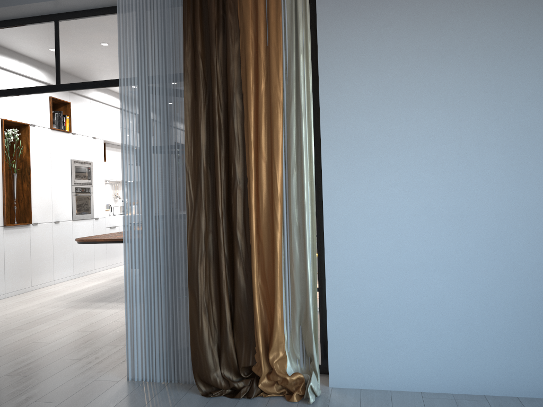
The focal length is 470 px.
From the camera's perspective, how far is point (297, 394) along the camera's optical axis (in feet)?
9.19

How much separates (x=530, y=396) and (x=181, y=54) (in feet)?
9.95

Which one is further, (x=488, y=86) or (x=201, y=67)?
(x=201, y=67)

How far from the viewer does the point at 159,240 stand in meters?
3.19

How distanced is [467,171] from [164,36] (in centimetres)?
217

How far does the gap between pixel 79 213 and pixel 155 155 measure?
16.6ft

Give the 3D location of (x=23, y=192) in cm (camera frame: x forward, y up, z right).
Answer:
(674, -1, -355)

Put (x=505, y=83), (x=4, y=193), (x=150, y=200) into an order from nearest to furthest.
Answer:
(x=505, y=83), (x=150, y=200), (x=4, y=193)

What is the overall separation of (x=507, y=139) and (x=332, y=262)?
4.19 feet

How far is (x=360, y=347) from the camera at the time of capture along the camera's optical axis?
2.95 m

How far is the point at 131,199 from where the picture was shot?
322 centimetres

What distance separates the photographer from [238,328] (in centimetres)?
297

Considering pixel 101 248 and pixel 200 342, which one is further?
pixel 101 248

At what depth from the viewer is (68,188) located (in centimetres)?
760

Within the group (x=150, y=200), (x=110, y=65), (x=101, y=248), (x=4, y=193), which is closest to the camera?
(x=150, y=200)

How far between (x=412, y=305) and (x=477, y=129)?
1136 mm

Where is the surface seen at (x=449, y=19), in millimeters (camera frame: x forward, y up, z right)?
(2855, 1041, 1080)

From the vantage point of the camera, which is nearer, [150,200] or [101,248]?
[150,200]

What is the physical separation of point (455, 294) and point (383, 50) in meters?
1.56

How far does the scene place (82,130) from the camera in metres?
8.04

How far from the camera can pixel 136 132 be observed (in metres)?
3.25

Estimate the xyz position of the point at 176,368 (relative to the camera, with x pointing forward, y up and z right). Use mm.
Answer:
(3138, -1185, -635)

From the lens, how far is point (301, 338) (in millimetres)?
2963
